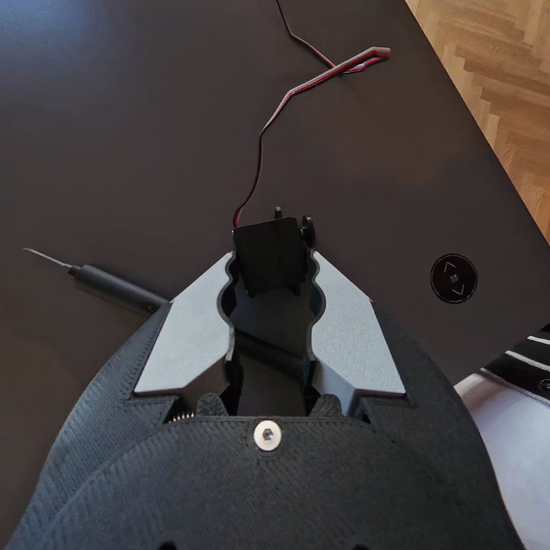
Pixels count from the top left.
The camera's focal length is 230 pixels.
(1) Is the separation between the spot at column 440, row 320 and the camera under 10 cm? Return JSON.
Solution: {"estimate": false}
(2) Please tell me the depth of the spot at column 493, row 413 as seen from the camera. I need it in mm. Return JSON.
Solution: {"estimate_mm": 142}
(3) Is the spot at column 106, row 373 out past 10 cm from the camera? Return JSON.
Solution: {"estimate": false}
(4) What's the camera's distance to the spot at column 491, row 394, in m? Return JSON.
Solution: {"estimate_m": 0.151}
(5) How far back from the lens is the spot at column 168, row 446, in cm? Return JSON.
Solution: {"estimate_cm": 4.9}
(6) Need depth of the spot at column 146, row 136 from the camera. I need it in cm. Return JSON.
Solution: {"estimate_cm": 15.5}
